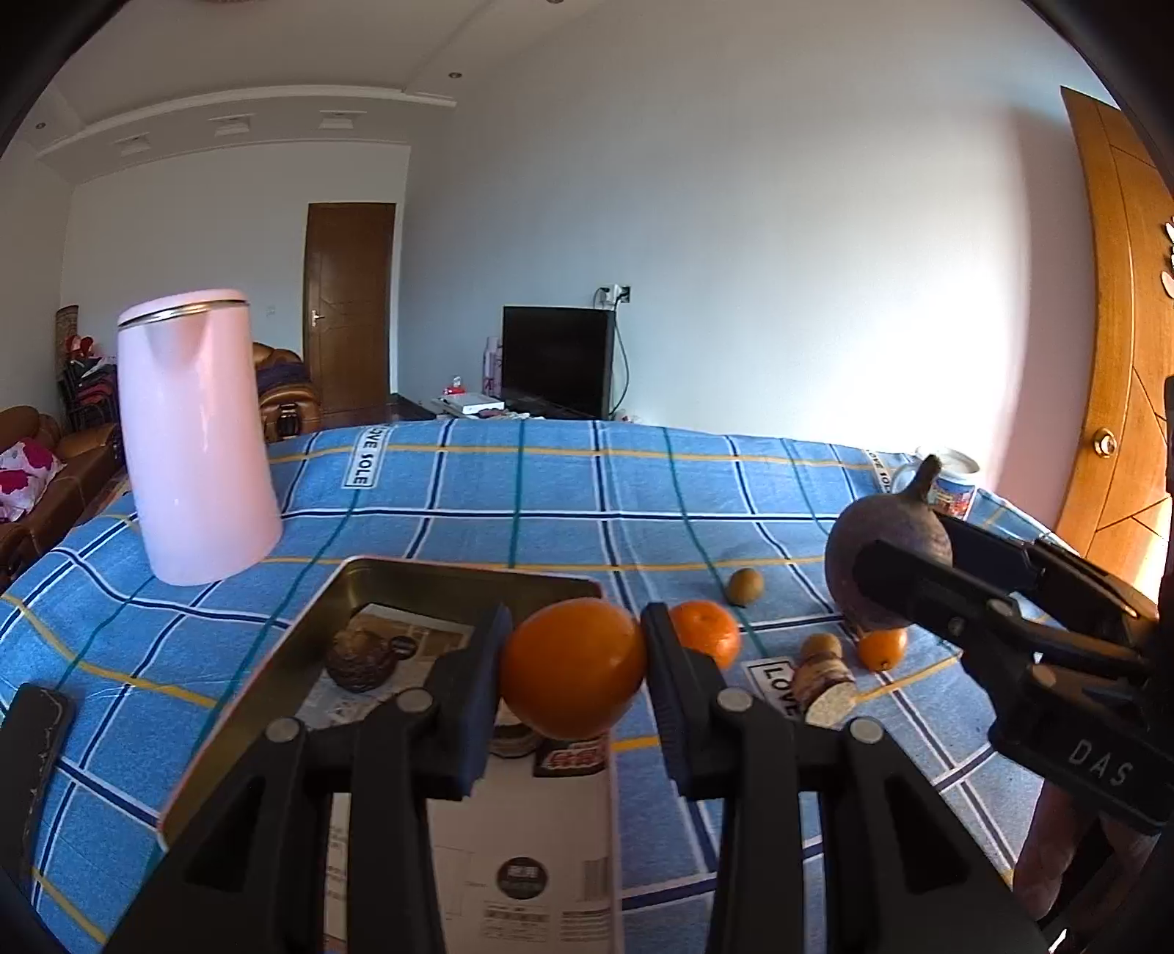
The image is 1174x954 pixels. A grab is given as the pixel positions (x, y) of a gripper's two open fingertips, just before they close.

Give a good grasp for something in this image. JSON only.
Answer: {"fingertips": [[708, 574], [780, 613]]}

